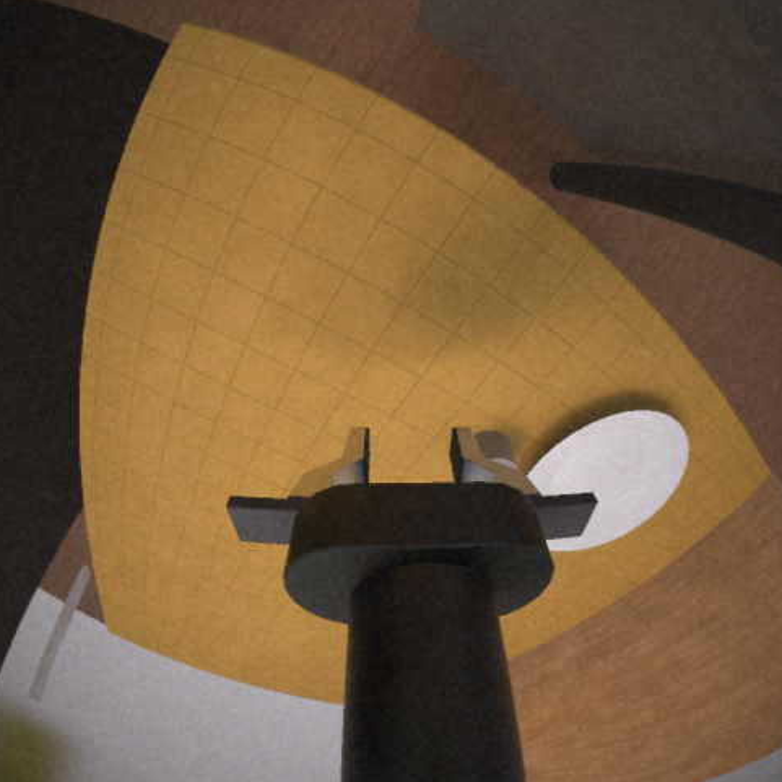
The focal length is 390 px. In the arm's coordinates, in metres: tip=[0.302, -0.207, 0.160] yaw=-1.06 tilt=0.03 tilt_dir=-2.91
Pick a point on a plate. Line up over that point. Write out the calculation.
Plate: at (615, 472)
Spot straight below the gripper: (404, 353)
Offset right in the picture: about 0.183 m
Offset up in the picture: about -0.104 m
Picture right, in the arm's axes = (cos(yaw), sin(yaw)) = (cos(-1.06), sin(-1.06)) = (0.489, -0.872)
Picture up, in the arm's axes = (-sin(yaw), cos(yaw)) = (0.872, 0.489)
Move = offset right * picture right + offset up * picture up = 0.183 * (0.489, -0.872) + (-0.104) * (0.872, 0.489) = (-0.001, -0.210) m
Target = tip + move = (0.302, -0.207) + (-0.001, -0.210) = (0.301, -0.417) m
Length of the move = sqrt((-0.001)^2 + (-0.210)^2) = 0.210 m
Lined up before the move (within 0.02 m)? 0.210 >= 0.02, so no
